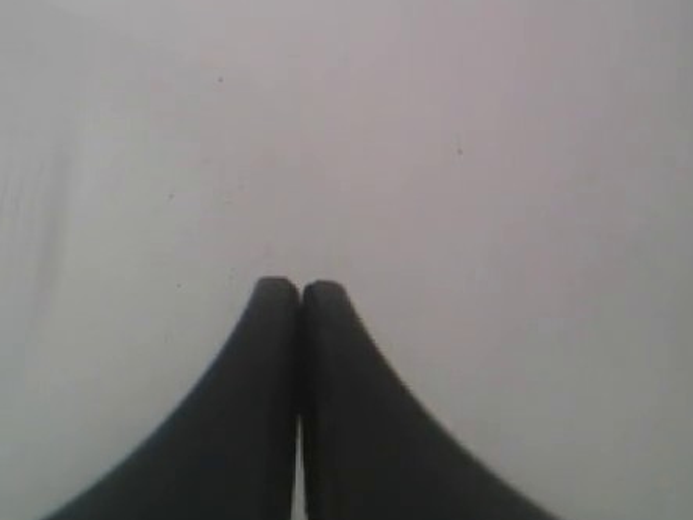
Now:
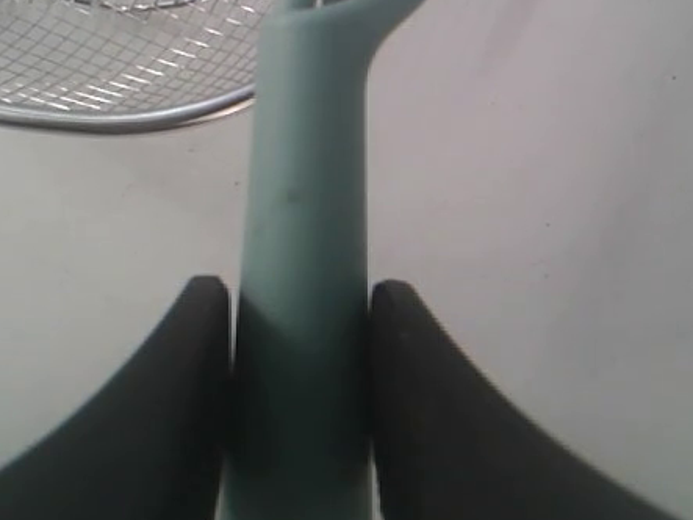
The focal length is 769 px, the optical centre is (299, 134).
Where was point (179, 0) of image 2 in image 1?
out of view
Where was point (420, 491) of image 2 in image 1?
on the gripper
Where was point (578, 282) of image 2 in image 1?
hidden
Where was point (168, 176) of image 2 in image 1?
out of view
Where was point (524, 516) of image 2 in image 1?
on the gripper
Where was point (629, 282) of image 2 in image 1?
hidden
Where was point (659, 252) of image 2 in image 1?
hidden
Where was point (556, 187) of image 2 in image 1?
[118, 403]
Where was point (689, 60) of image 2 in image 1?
[186, 276]
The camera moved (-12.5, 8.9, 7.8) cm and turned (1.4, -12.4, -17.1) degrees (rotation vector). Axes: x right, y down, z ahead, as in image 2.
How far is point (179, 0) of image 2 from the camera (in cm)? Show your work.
Match in image 1: out of view, so can't triangulate
Depth ≈ 27.7 cm
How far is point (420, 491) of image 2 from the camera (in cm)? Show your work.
Match in image 1: it moves with the camera, so can't triangulate
Depth ≈ 6.8 cm
